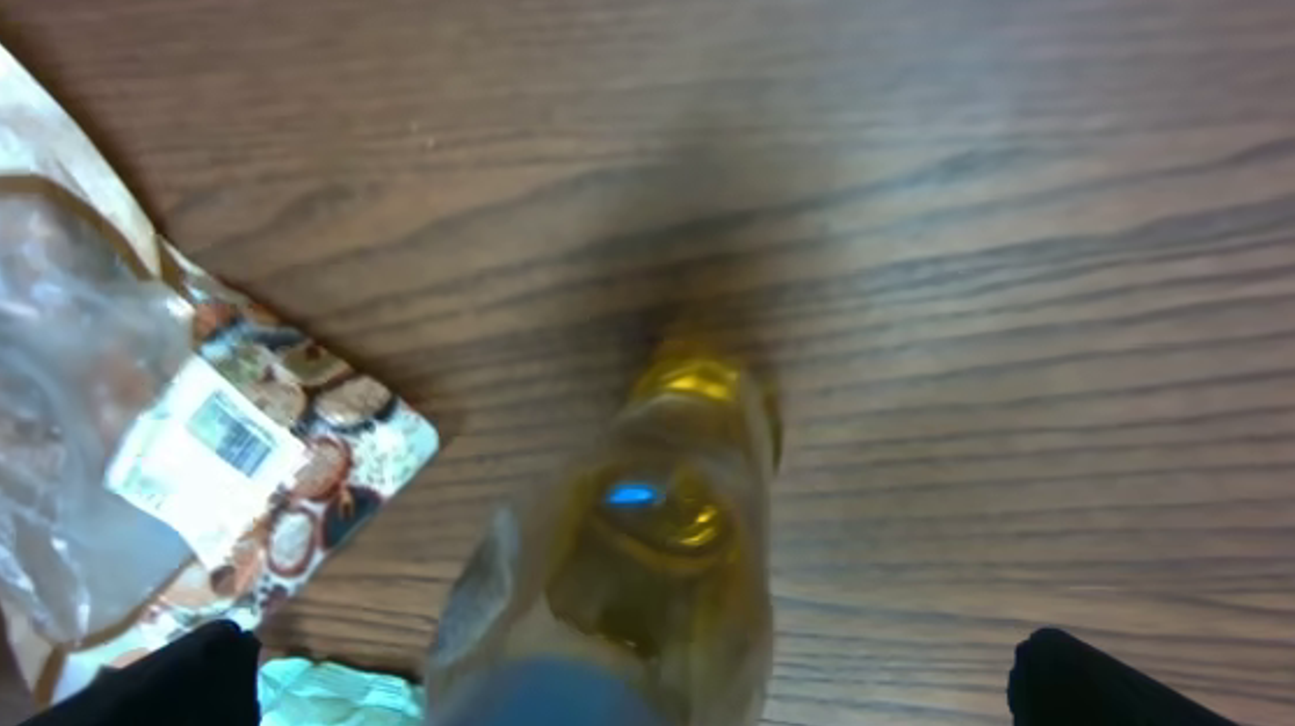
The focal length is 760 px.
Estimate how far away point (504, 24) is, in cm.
20.7
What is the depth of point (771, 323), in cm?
20.9
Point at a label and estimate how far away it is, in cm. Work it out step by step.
Pixel: (205, 458)
Opposite edges: (144, 414), (262, 511)
Size in the image = sqrt((262 - 144)^2 + (511 - 414)^2) = 153 px
Actual size: about 4.1 cm
Distance = focal length * actual size / size in the image = 760 * 4.1 / 153 = 20.4 cm
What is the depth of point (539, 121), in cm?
21.0
